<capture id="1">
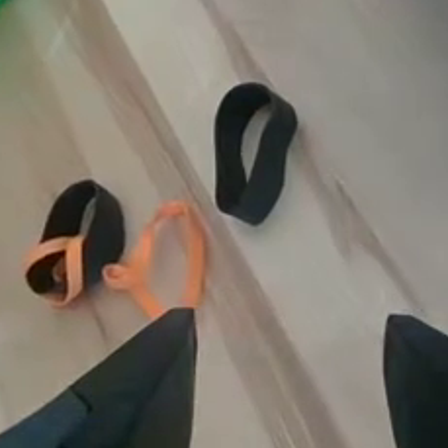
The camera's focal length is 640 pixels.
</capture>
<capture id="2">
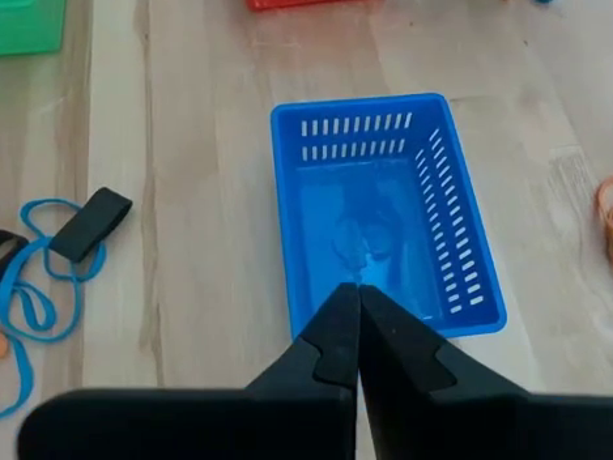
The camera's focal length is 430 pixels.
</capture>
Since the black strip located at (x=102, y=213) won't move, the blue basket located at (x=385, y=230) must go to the left in the image to meet it.
